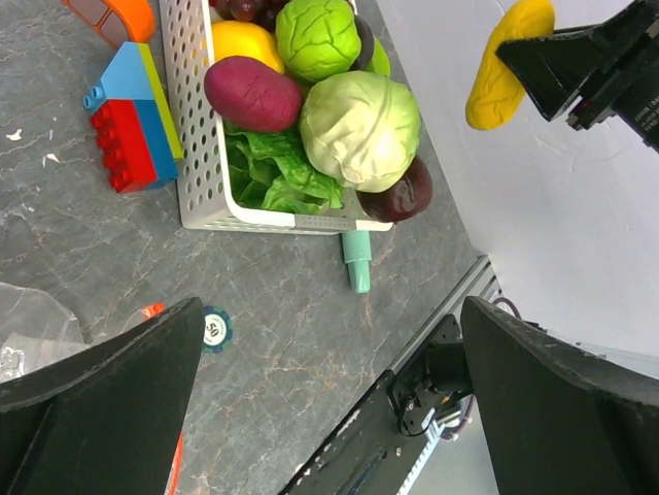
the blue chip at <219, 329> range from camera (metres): 0.385
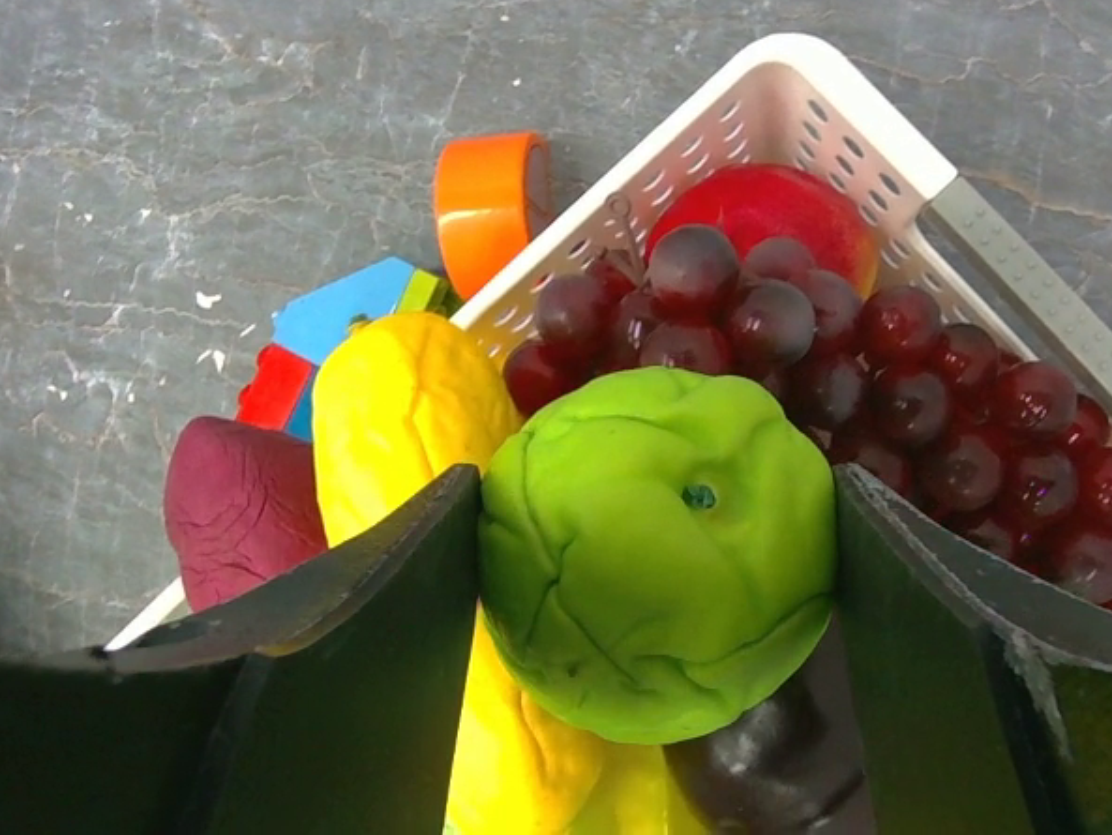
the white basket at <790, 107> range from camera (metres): 0.241
